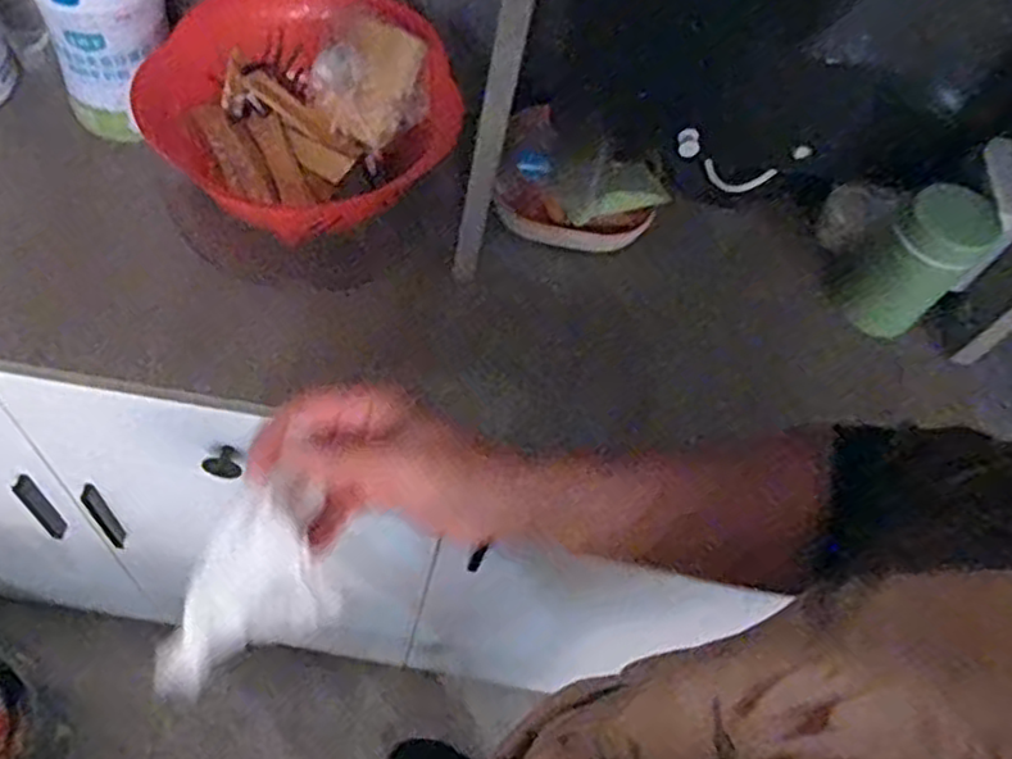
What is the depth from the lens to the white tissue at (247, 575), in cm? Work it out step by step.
Opposite edges: (292, 480), (188, 701)
Real span across the view ≈ 12.1 cm
Span in pixels = √((292 - 188)² + (701 - 480)²) = 244 px
Focal length ≈ 830 px
Distance from the camera = focal length · real span / span in pixels = 830 · 12.1 / 244 = 41.2 cm
